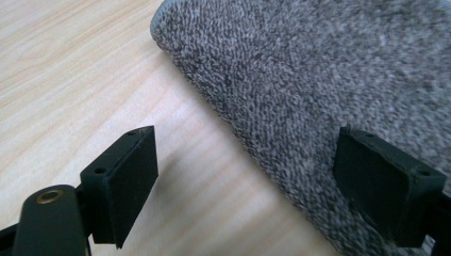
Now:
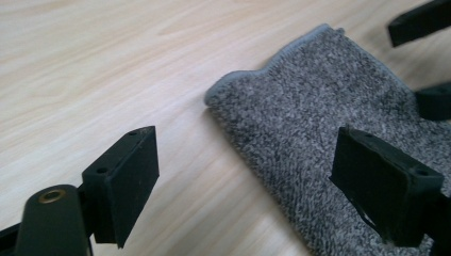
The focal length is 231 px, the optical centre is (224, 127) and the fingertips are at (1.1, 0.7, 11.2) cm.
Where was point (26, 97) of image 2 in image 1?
[14, 61]
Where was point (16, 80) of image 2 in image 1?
[7, 46]
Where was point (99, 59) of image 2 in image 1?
[82, 17]
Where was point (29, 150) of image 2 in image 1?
[17, 110]
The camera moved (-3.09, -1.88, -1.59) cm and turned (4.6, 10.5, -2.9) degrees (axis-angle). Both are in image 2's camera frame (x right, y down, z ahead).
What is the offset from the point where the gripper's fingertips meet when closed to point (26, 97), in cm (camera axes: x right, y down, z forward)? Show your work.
Match in image 1: (14, 61)
Lens distortion: small
With the camera's turn undone = (14, 61) rotated by (-4.6, -10.5, 2.9) degrees = (-69, 55)
Shift in x = -69 − 26 = -95 px
Pixels from centre = -69 − 224 = -293 px
Depth = (focal length × move right − pixels from centre × move ahead) / shift = (231 × (-3.09) − (-293) × (-1.59)) / (-95) = (-713.79 − 465.87) / (-95) = -1179.66 / (-95) = 12.4 cm
Right of the camera ≈ -10.8 cm
Down from the camera ≈ -1.6 cm
Offset = (right, down, depth) − fingertips = (-10.8, -1.6, 12.4) − (1.1, 0.7, 11.2) = (-11.9, -2.3, 1.2) cm
Between the fingers? no
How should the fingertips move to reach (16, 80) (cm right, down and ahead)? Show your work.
Match in image 1: (7, 46)
Lens distortion: small
With the camera's turn undone = (7, 46) rotated by (-4.6, -10.5, 2.9) degrees = (-76, 37)
Shift in x = -76 − 16 = -92 px
Pixels from centre = -76 − 224 = -300 px
Depth = (focal length × move right − pixels from centre × move ahead) / shift = (231 × (-3.09) − (-300) × (-1.59)) / (-92) = (-713.79 − 477) / (-92) = -1190.79 / (-92) = 12.9 cm
Right of the camera = (x − centre x) × depth / focal length = (16 − 224) × 12.9 / 231 = -11.6 cm
Down from the camera = (y − centre y) × depth / focal length = (80 − 127) × 12.9 / 231 = -2.6 cm
Offset = (right, down, depth) − fingertips = (-11.6, -2.6, 12.9) − (1.1, 0.7, 11.2) = (-12.7, -3.3, 1.7) cm
Between the fingers? no
